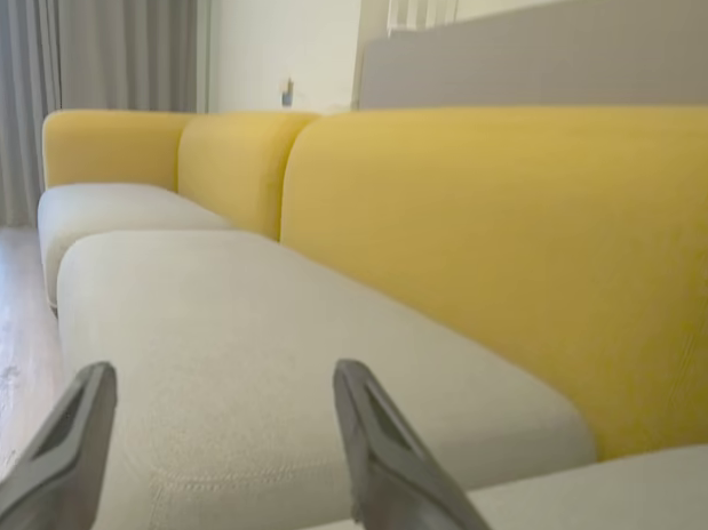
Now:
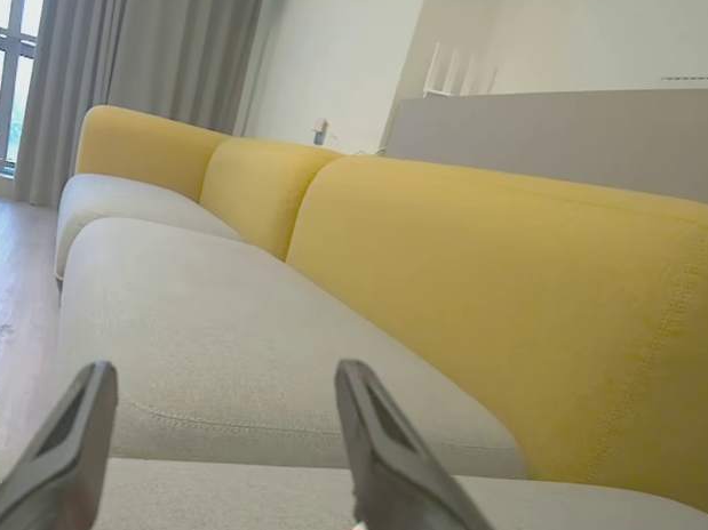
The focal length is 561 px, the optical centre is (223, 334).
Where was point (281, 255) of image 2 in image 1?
[275, 235]
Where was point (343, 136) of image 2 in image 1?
[311, 93]
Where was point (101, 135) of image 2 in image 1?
[63, 142]
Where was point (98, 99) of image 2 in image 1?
[53, 104]
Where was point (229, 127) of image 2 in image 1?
[191, 105]
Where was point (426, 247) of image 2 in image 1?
[429, 205]
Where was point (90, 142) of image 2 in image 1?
[54, 151]
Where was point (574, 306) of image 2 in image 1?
[612, 250]
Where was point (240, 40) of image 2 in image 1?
[183, 11]
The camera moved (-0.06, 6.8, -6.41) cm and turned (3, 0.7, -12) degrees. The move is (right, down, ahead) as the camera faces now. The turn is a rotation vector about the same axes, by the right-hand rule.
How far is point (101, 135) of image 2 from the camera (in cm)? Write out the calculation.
Match in image 1: (63, 142)
Lens distortion: small
With the camera's turn undone = (63, 142) rotated by (-3, -0.7, 12) degrees = (98, 144)
Shift in y = 144 - 135 = 9 px, too small to triangulate
Depth by eye ≈ 259.0 cm
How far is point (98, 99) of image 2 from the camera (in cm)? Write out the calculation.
Match in image 1: (53, 104)
Lens distortion: small
With the camera's turn undone = (53, 104) rotated by (-3, -0.7, 12) degrees = (97, 107)
Shift in y = 107 - 99 = 8 px, too small to triangulate
Depth by eye ≈ 329.2 cm
